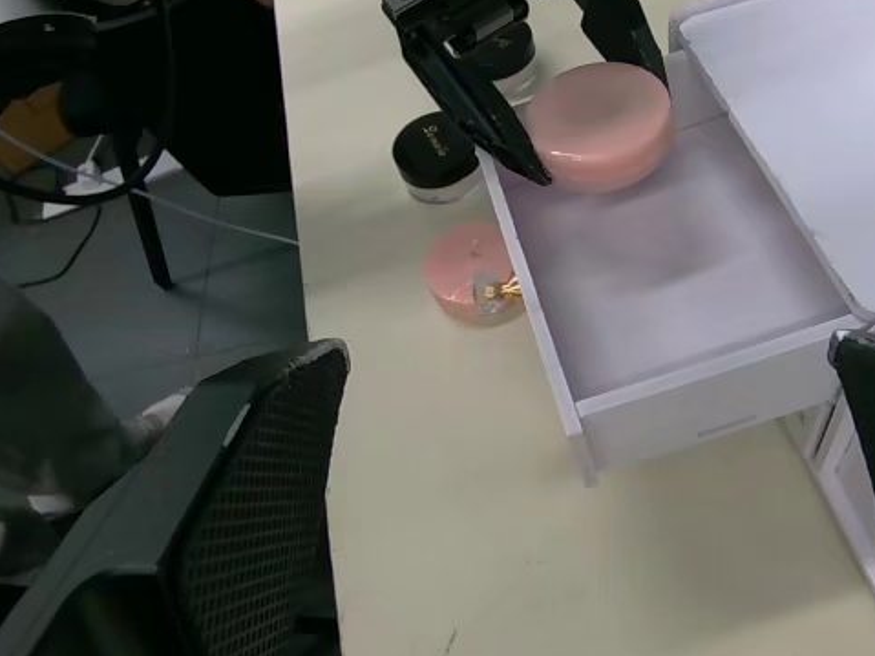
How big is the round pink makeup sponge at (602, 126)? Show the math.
Real span ≈ 4.9 cm
Edge pixels: (538, 151), (669, 102)
Span in pixels = √((669 − 538)² + (151 − 102)²) = 140 px
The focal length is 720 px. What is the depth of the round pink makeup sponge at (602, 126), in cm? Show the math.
Distance = focal length × real span ÷ span in pixels = 720 × 4.9 ÷ 140 = 25.2 cm
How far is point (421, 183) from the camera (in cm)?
41.1
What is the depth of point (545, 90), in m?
0.268
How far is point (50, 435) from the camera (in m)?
0.962
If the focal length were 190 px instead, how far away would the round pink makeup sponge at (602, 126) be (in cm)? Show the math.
Distance = focal length × real span ÷ span in pixels = 190 × 4.9 ÷ 140 = 6.7 cm
